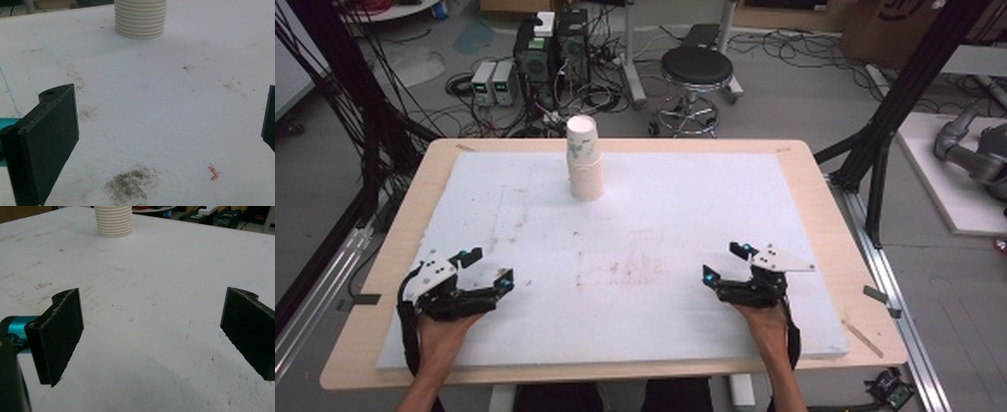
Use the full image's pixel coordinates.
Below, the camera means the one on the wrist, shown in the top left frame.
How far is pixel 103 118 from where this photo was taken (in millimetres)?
191

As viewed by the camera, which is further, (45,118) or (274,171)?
(274,171)

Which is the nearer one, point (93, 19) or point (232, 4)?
point (93, 19)

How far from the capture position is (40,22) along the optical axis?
0.35m

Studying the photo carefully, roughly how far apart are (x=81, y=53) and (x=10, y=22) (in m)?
0.15

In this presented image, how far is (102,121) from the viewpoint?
0.19 m

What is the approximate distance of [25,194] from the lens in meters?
0.07

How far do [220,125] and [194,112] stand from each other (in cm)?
2.4

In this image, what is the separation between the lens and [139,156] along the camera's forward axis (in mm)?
163

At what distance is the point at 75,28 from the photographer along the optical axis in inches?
13.54

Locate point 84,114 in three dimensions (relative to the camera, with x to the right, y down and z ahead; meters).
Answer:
(-0.042, 0.009, 0.194)

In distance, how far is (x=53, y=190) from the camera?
0.14m

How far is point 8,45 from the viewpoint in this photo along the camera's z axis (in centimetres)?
28.9

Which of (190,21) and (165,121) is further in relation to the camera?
(190,21)

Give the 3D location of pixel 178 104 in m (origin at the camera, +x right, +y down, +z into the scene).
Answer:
(0.036, 0.001, 0.209)

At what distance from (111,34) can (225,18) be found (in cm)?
21.9

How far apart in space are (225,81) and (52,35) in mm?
227
